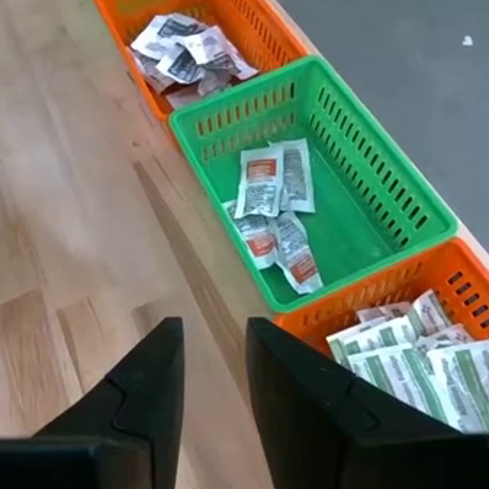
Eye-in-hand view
Q: how far away is the orange basket @ (446, 269) from the camera in this shot
A: Roughly 10.2 in.
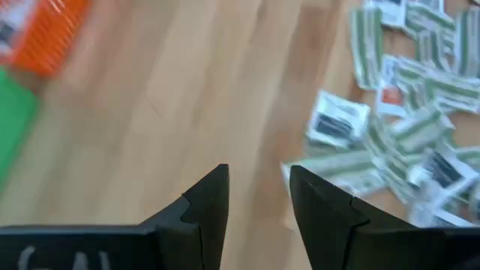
Q: how far away is the white packet @ (339, 120) from the camera in this shot
A: Roughly 9.4 in.
